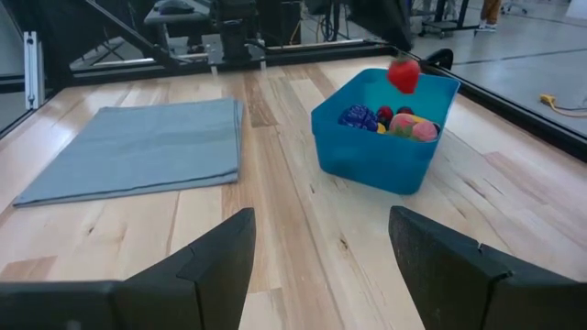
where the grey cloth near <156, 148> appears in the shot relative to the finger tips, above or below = above
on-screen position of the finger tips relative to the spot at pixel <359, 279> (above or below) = above
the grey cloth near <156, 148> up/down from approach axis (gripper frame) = down: 2.3 inches
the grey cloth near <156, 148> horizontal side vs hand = left
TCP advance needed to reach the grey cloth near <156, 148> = 10.9 inches
